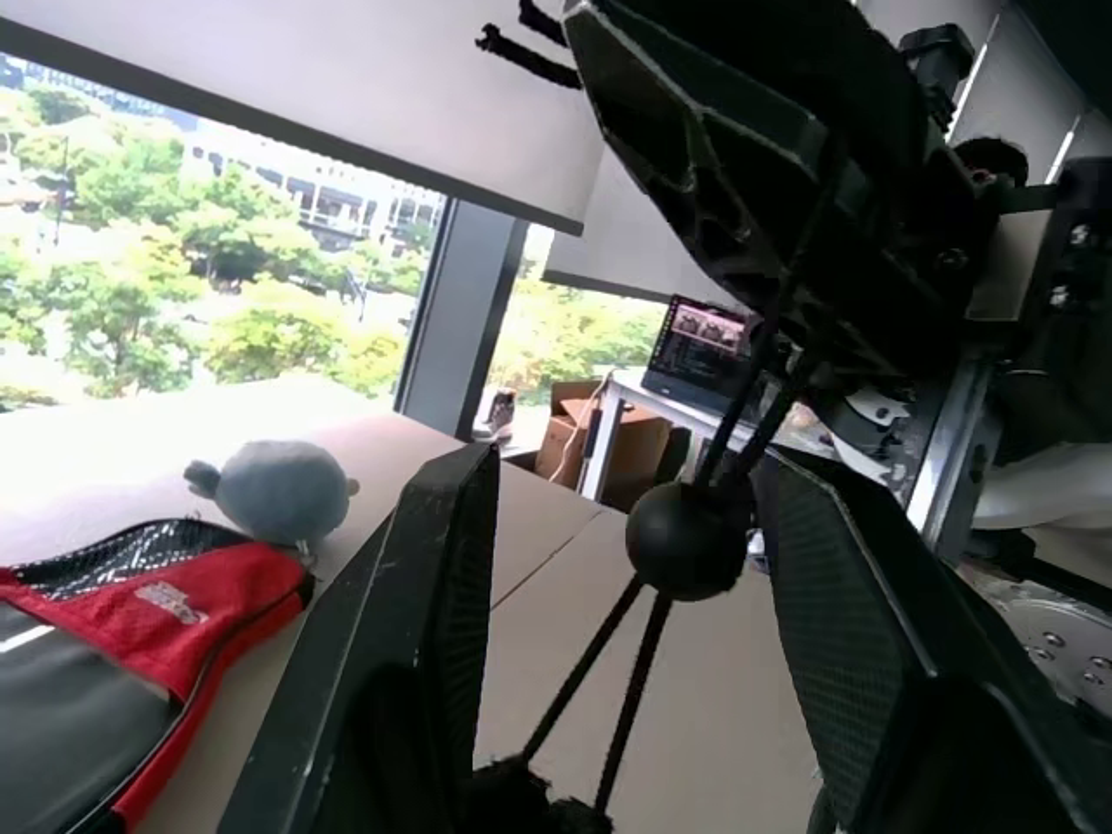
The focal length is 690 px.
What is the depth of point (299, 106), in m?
0.773
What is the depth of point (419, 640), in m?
0.062
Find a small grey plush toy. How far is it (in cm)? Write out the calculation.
Pixel: (270, 492)
Endpoints: (235, 451), (333, 528)
Apparent size = sqrt((333 - 235)**2 + (528 - 451)**2) = 125 px
Real size ~ 7.7 cm
Depth = focal length * real size / apparent size = 690 * 7.7 / 125 = 42.5 cm
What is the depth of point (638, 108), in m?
0.088
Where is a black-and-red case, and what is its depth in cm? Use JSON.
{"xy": [122, 626], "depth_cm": 29.6}
